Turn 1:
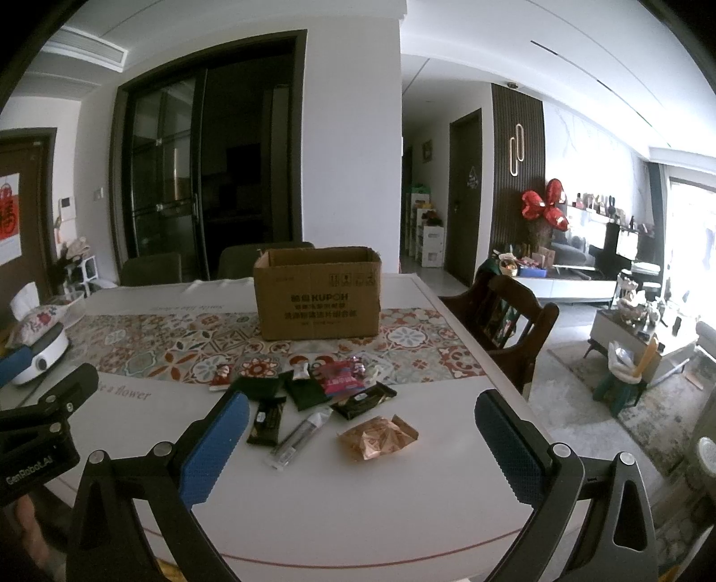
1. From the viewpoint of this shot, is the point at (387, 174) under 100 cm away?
No
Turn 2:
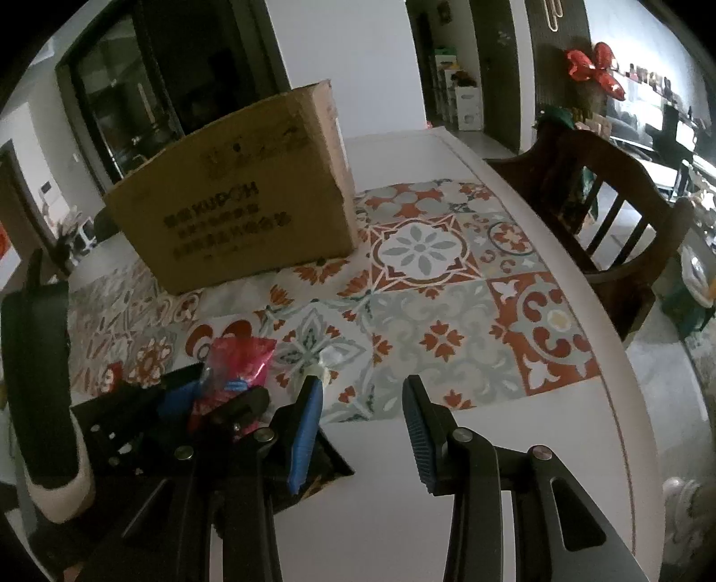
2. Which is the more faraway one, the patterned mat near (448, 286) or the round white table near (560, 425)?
The more distant is the patterned mat.
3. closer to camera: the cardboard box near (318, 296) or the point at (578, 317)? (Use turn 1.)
I'd say the cardboard box near (318, 296).
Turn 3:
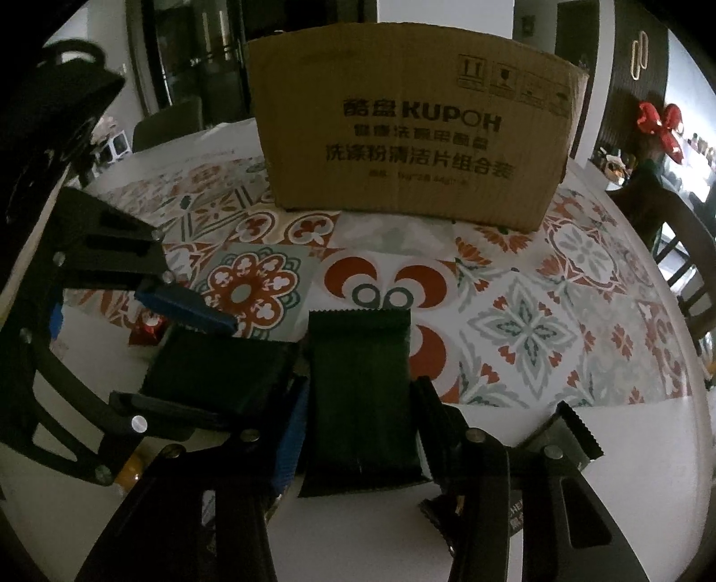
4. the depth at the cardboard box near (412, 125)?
The depth is 14.8 cm.
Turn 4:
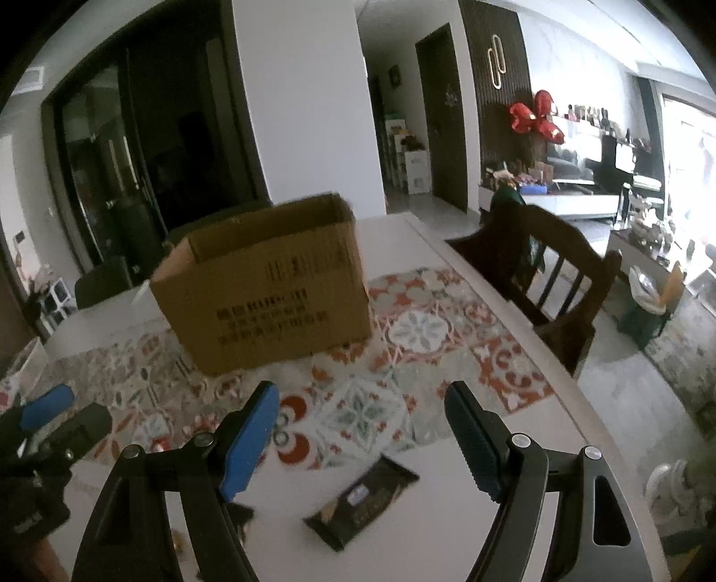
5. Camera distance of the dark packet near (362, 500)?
17.7 cm from the camera.
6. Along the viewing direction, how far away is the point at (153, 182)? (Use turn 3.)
Looks like 33.7 cm.
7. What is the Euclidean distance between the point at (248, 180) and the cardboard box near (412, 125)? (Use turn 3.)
That's roughly 21.1 cm.
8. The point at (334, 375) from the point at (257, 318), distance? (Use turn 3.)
Approximately 6.8 cm.
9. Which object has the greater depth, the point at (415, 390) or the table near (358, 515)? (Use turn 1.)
The more distant is the point at (415, 390).
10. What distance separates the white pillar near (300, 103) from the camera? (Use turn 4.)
I'd say 103.9 cm.
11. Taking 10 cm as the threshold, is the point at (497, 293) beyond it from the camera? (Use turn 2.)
Yes
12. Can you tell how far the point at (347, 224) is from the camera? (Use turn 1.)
Depth: 160.7 cm.
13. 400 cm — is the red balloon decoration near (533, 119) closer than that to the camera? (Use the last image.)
Yes
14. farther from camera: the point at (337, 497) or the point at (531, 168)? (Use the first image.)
The point at (531, 168) is the farther one.
